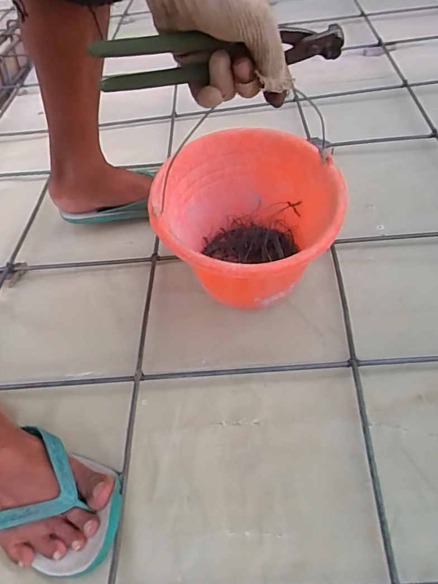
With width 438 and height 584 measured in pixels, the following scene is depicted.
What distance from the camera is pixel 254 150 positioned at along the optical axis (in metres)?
0.596

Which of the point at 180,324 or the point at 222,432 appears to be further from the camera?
the point at 180,324

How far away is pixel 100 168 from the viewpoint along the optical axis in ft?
2.235

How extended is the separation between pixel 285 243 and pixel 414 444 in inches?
11.98

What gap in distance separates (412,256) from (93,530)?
1.868 feet

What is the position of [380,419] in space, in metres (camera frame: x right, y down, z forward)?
(0.185, 0.146, 0.491)

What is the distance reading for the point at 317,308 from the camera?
0.598 m

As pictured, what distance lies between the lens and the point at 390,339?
1.898 ft

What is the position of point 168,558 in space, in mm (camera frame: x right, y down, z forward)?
(-50, 264, 425)

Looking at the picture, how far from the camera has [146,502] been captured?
1.514 feet

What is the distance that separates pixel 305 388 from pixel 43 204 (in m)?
0.568

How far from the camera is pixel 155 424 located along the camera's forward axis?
0.517 metres

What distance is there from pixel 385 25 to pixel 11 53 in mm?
1124

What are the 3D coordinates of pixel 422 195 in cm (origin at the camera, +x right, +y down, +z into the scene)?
(36.8, -17.5, 77.5)

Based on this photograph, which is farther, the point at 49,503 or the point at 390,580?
the point at 49,503

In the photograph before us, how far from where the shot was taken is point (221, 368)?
1.811ft

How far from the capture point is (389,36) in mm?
1028

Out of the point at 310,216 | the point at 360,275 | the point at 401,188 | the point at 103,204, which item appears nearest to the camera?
the point at 310,216

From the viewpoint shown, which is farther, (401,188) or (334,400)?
(401,188)

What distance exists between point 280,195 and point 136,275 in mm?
253

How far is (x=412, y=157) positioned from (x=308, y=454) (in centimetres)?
63.6

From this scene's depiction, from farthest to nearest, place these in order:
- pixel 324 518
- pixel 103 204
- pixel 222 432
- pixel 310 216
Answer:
pixel 103 204, pixel 310 216, pixel 222 432, pixel 324 518

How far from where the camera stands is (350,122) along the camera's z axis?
3.391 feet
